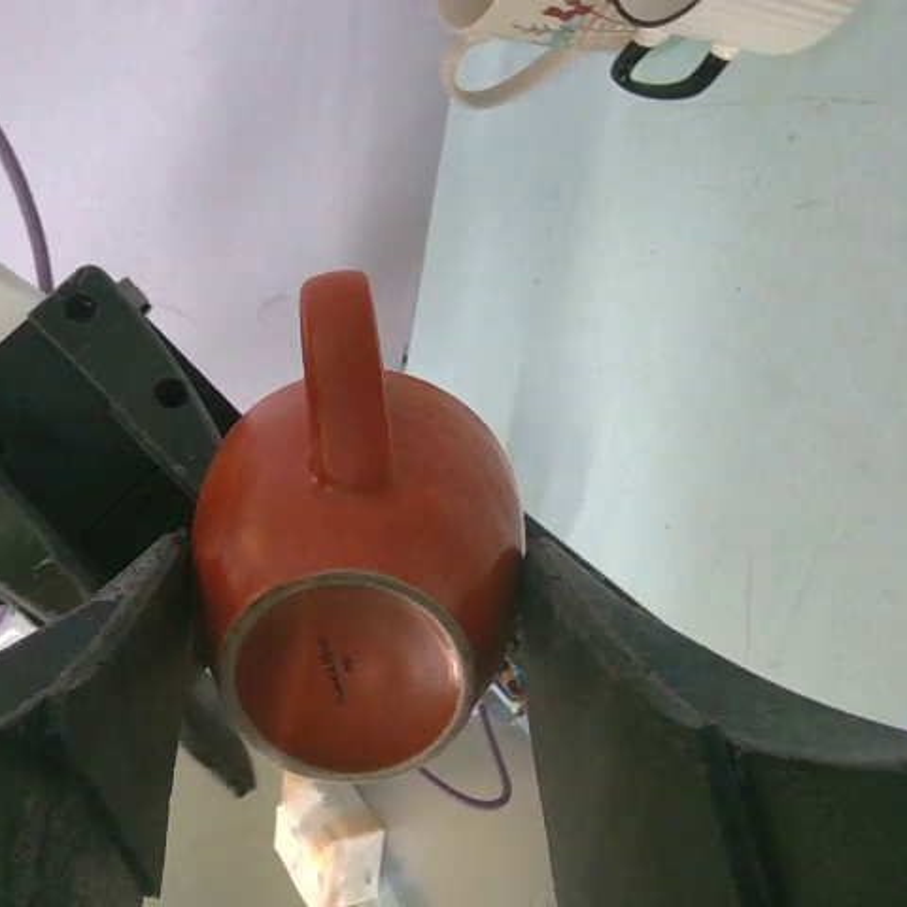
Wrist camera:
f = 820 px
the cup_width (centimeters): 5.7
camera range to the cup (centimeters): 11.6
